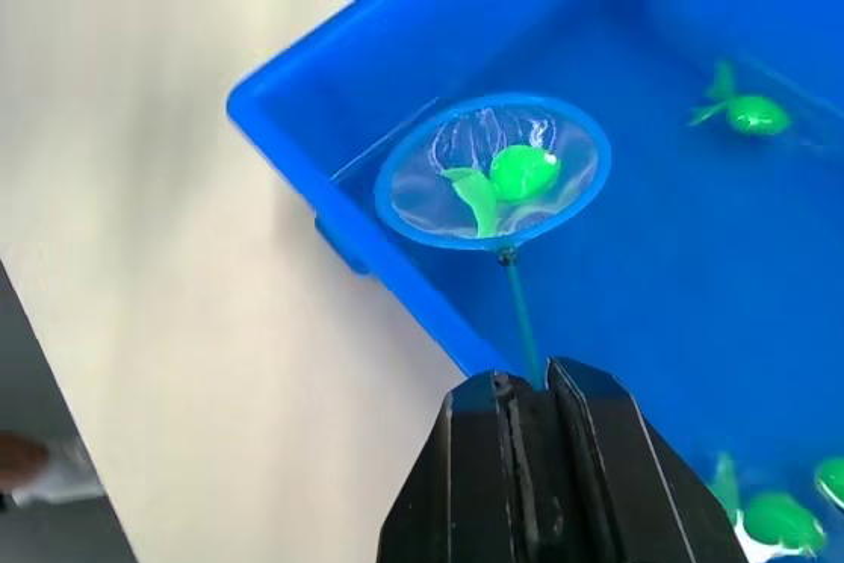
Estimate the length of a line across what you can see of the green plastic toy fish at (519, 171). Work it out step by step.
Real span ≈ 3.3 cm
Edge pixels: (465, 204), (550, 154)
Apparent span = √((550 - 465)² + (204 - 154)²) = 99 px
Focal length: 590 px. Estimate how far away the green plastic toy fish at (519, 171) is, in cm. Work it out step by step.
Depth = focal length · real span / apparent span = 590 · 3.3 / 99 = 19.7 cm
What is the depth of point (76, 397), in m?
0.281
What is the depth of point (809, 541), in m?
0.185
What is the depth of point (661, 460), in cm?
6.6
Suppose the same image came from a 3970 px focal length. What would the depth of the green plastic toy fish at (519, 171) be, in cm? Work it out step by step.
Depth = focal length · real span / apparent span = 3970 · 3.3 / 99 = 132.3 cm
